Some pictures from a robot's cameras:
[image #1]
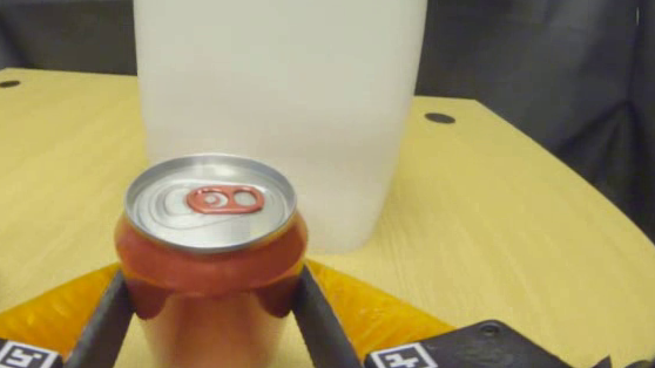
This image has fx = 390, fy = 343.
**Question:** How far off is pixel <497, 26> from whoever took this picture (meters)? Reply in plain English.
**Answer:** The depth is 0.674 meters.

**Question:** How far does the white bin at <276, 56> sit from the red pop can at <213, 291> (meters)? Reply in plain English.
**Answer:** Close to 0.169 meters.

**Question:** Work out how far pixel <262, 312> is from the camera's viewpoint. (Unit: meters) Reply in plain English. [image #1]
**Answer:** Pixel <262, 312> sits about 0.121 meters away.

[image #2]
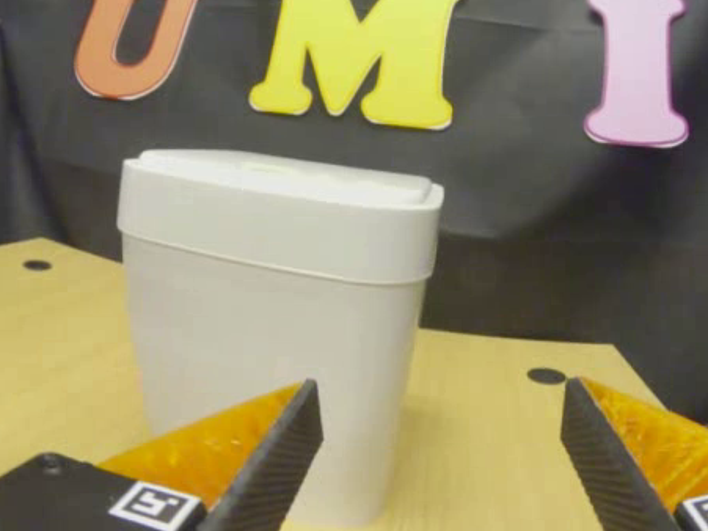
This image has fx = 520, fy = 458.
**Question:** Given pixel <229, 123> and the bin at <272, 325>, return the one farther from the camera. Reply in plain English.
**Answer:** Pixel <229, 123>, I'd say.

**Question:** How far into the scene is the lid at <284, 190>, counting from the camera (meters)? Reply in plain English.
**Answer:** Somewhere near 0.257 meters.

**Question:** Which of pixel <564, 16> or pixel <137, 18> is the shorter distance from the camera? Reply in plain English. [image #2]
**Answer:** Pixel <564, 16> is the nearer one.

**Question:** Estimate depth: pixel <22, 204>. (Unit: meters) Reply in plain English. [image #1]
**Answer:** 0.270 meters or so.

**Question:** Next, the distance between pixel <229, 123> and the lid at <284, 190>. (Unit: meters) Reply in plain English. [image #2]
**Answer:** Best guess: 0.647 meters.

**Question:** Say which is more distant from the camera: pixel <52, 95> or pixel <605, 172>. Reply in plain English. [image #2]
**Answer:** It's pixel <52, 95>.

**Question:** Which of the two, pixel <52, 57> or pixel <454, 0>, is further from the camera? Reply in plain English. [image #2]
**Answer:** Pixel <52, 57> is further away.

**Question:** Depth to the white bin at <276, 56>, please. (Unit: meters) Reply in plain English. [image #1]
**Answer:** Somewhere near 0.217 meters.

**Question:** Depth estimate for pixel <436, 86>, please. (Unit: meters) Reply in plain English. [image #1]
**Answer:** The camera is 0.763 meters from pixel <436, 86>.

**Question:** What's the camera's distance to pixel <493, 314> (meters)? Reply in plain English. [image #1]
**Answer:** 0.247 meters from the camera.

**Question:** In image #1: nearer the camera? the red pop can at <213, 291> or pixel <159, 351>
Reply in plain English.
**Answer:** The red pop can at <213, 291>, it seems.

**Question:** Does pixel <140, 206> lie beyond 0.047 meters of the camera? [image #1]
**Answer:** Yes.

